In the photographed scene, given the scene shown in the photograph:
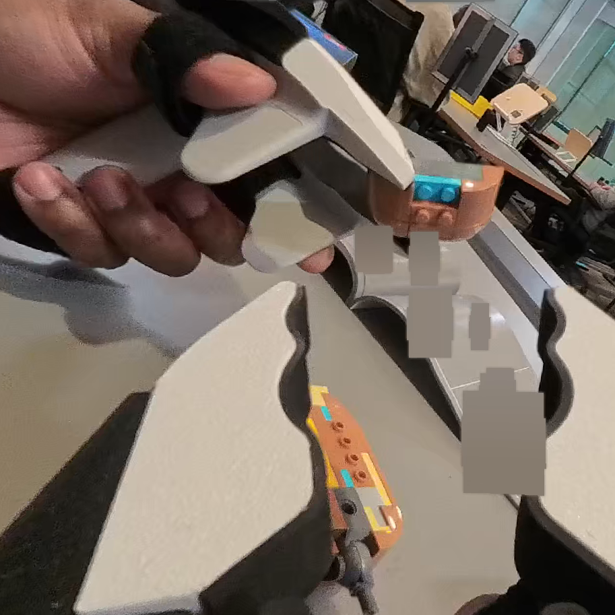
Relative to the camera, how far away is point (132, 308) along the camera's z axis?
26.4cm

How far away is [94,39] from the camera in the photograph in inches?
7.88

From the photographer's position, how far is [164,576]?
6.8 cm

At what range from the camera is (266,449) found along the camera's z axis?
8.3 centimetres

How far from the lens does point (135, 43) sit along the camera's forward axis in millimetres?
198

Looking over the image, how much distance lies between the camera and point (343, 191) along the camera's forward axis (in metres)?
0.23

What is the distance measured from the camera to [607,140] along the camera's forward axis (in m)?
3.99

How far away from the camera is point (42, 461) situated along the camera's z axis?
0.19 metres
